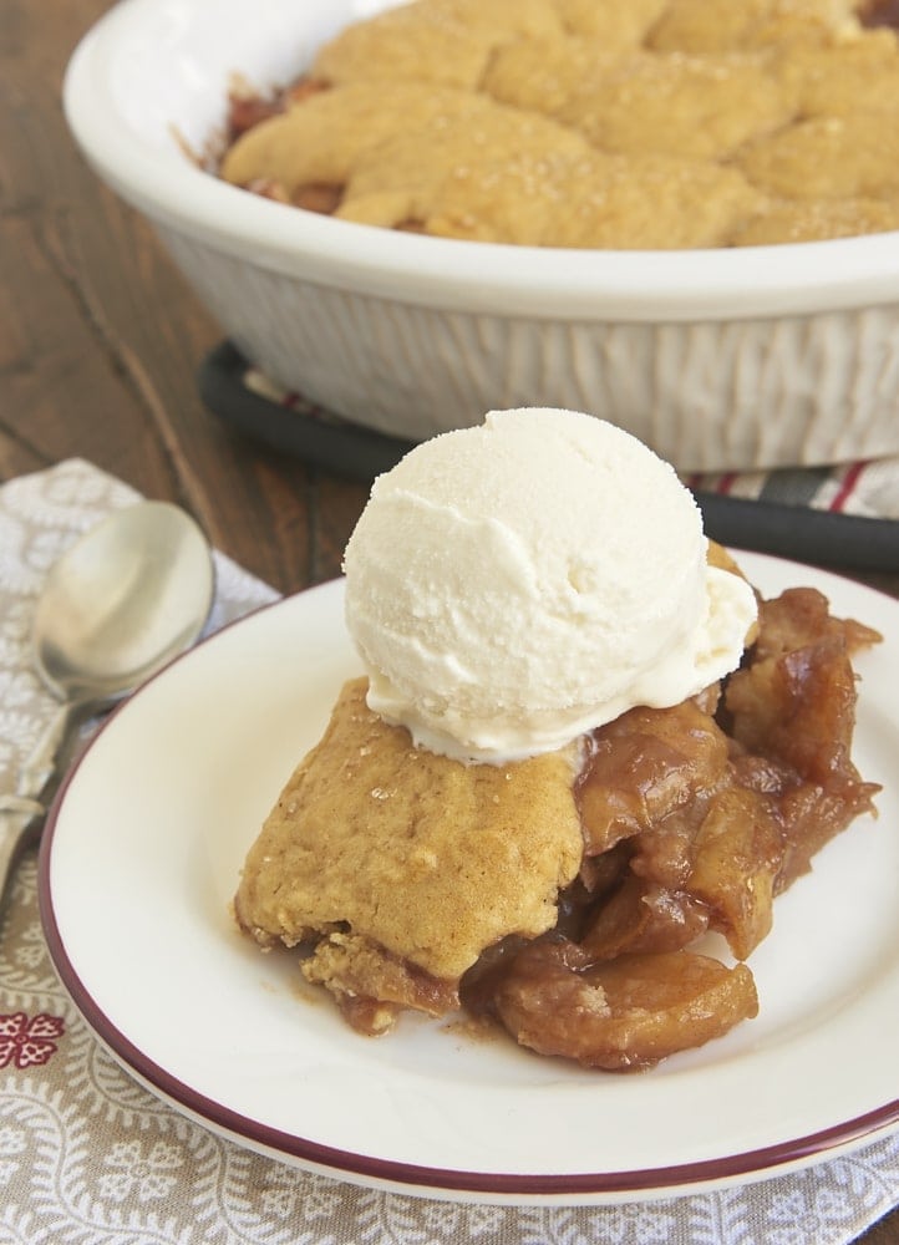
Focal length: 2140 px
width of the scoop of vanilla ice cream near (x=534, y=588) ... 5.9 centimetres
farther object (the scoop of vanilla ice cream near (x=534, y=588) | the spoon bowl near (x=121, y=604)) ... The spoon bowl
